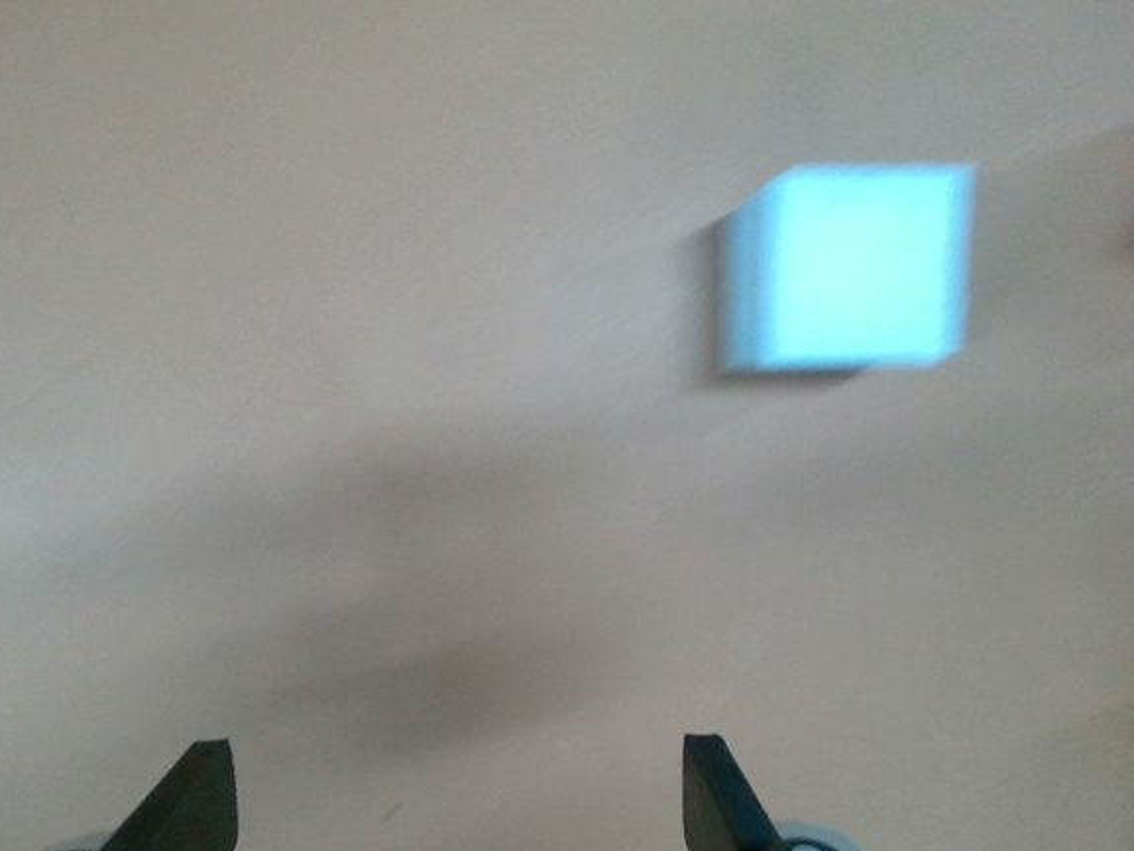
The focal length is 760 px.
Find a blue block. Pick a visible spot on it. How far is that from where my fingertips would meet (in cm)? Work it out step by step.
Where the fingertips would meet: pixel (459, 751), depth ≈ 16.4 cm
Blue block: pixel (848, 264), depth ≈ 24.6 cm
Ahead = object depth − fingertip depth = 24.6 − 16.4 = 8.2 cm
Right of the fingertips ≈ 12.1 cm
Down from the fingertips ≈ -12.8 cm
Total distance = √(ahead² + right² + down²) = √(8.2² + 12.1² + (-12.8)²) = 19.4 cm
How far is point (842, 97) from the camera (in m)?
0.29
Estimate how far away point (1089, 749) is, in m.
0.32
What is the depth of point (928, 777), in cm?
32.3
